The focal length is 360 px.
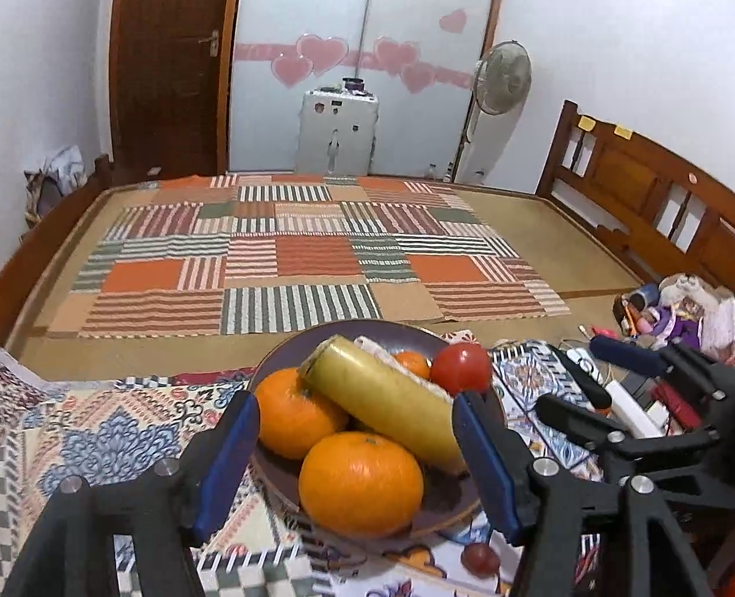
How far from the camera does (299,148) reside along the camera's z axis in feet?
5.267

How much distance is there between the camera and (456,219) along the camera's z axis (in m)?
1.103

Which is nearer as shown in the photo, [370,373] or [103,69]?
[370,373]

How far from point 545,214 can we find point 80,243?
66.22 inches

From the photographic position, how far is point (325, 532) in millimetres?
190

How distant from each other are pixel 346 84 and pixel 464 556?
185.5cm

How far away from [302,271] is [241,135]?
146.1 cm

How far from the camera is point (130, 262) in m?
0.675

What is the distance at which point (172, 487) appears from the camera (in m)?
0.065

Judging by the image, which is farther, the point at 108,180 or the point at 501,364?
the point at 108,180

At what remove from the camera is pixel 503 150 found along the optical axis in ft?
6.085

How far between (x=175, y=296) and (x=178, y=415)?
44.6cm

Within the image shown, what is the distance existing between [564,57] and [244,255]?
174.2 centimetres

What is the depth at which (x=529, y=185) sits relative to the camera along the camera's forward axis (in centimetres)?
168.7

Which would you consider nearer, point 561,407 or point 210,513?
point 210,513

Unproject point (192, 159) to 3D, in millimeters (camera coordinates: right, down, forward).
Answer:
(-1265, -1020, 2229)

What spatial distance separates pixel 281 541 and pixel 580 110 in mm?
1825

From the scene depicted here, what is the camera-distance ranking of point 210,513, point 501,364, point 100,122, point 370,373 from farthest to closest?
point 100,122, point 501,364, point 370,373, point 210,513

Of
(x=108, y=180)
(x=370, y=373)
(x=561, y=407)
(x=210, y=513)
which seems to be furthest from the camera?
(x=108, y=180)

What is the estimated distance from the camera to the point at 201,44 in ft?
5.689

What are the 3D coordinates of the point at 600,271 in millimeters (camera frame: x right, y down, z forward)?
(802, -95, 1031)

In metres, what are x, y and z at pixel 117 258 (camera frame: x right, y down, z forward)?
(-0.584, -0.098, 0.679)

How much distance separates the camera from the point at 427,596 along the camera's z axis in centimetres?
15.8
